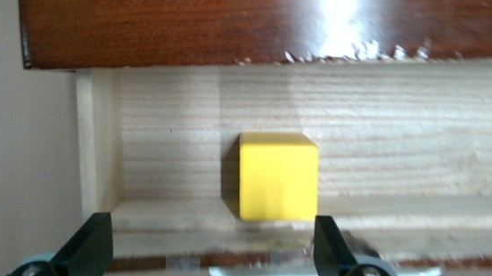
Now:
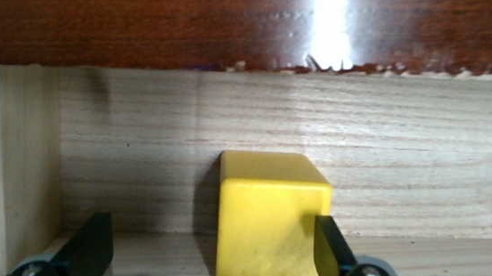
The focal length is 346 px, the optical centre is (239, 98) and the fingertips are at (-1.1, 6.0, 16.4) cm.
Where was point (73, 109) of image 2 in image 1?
[130, 106]
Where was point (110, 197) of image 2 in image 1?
[158, 171]
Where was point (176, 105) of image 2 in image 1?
[204, 100]
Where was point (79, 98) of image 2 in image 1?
[134, 98]
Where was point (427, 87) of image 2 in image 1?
[393, 77]
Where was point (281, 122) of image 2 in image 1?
[283, 109]
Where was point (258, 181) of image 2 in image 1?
[265, 144]
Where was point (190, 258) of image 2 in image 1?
[220, 210]
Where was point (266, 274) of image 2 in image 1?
[276, 214]
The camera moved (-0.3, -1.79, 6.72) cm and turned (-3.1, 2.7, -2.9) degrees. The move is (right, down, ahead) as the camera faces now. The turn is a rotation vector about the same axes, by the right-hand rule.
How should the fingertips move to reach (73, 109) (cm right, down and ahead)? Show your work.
In image 1: (130, 106)
Lens distortion: small
With the camera's turn undone = (130, 106) rotated by (3.1, -2.7, 2.9) degrees = (112, 81)
Disparity in x = 112 - 73 = 39 px
Pixels from centre = 112 - 239 = -127 px
Depth = (focal length × move right - pixels from centre × move ahead) / disparity = (346 × (-0.3) - (-127) × 6.72) / 39 = (-103.8 - (-853.44)) / 39 = 749.64 / 39 = 19.2 cm
Right of the camera = (x - centre x) × depth / focal length = (73 - 239) × 19.2 / 346 = -9.2 cm
Down from the camera = (y - centre y) × depth / focal length = (109 - 98) × 19.2 / 346 = 0.6 cm
From the fingertips = (right, down, depth) - fingertips = (-9.2, 0.6, 19.2) - (-1.1, 6.0, 16.4) = (-8.1, -5.4, 2.8) cm
Between the fingers? no
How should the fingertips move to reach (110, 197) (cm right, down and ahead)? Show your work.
In image 1: (158, 171)
Lens distortion: small
With the camera's turn undone = (158, 171) rotated by (3.1, -2.7, 2.9) degrees = (138, 148)
Disparity in y = 148 - 197 = -49 px
Pixels from centre = 148 - 98 = 50 px
Depth = (focal length × move down - pixels from centre × move ahead) / disparity = (346 × (-1.79) - 50 × 6.72) / (-49) = (-619.34 - 336) / (-49) = -955.34 / (-49) = 19.5 cm
Right of the camera = (x - centre x) × depth / focal length = (110 - 239) × 19.5 / 346 = -7.3 cm
Down from the camera = (y - centre y) × depth / focal length = (197 - 98) × 19.5 / 346 = 5.6 cm
From the fingertips = (right, down, depth) - fingertips = (-7.3, 5.6, 19.5) - (-1.1, 6.0, 16.4) = (-6.2, -0.4, 3.1) cm
Between the fingers? no
